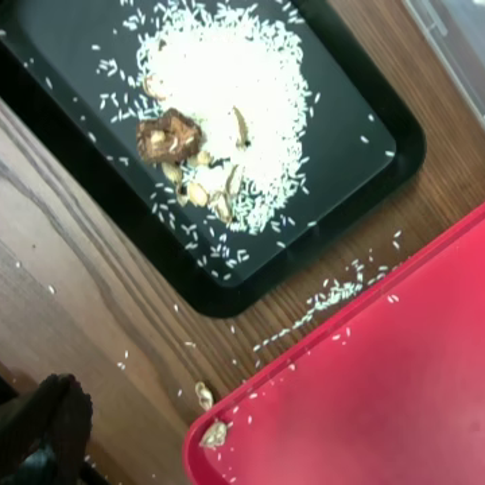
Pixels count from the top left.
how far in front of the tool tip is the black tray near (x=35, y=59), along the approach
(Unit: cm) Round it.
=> about 25 centimetres
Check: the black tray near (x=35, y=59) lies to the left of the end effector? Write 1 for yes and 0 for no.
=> 1
